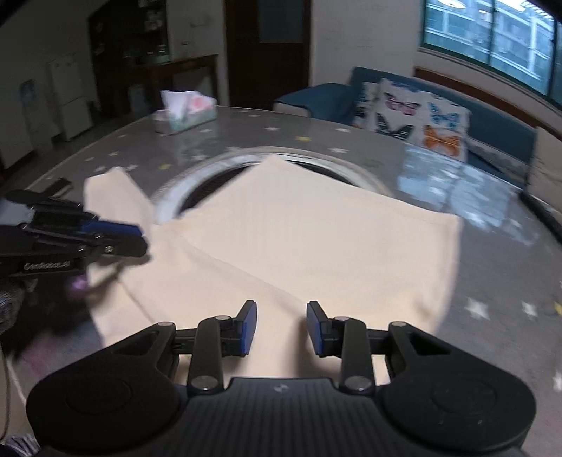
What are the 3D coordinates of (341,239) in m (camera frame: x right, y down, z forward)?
(0.060, -0.004, 0.257)

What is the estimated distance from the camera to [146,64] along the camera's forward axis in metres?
1.891

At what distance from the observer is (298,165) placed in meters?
0.381

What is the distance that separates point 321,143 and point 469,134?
1.515 m

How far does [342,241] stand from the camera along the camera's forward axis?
25.6 centimetres

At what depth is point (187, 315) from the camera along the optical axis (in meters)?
0.188

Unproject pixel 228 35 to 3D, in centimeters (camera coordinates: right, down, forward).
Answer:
(-48.3, -187.7, 176.2)

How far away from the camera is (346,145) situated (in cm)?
44.2

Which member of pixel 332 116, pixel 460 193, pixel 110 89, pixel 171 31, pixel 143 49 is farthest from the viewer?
pixel 110 89

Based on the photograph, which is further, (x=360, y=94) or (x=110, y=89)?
(x=110, y=89)

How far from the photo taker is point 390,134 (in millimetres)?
1225

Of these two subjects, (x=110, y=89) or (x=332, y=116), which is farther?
(x=110, y=89)

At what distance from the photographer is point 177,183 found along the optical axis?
35.0 cm

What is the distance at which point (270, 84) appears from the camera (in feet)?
6.983

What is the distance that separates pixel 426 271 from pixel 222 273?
188 millimetres

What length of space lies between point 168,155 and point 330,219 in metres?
0.323

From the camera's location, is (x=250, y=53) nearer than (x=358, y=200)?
No

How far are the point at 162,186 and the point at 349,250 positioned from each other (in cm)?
27.1

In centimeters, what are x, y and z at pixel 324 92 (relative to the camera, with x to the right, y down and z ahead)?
(25.1, -88.7, 133.8)

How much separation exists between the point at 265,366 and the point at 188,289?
9.3 centimetres

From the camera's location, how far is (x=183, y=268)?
224 mm

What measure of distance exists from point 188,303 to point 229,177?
0.214m

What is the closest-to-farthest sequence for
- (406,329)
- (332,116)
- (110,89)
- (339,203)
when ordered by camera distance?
(406,329) → (339,203) → (332,116) → (110,89)
